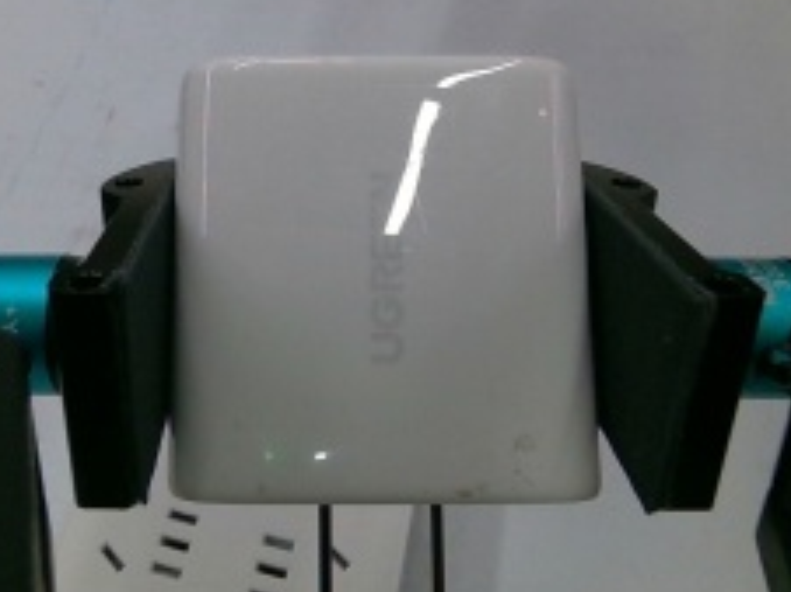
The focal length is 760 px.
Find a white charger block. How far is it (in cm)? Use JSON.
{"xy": [386, 383], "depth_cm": 7.4}
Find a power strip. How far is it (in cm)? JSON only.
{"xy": [173, 565], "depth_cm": 18.3}
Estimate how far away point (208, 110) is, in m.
0.08
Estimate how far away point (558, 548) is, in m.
0.20
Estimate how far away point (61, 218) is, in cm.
27.6
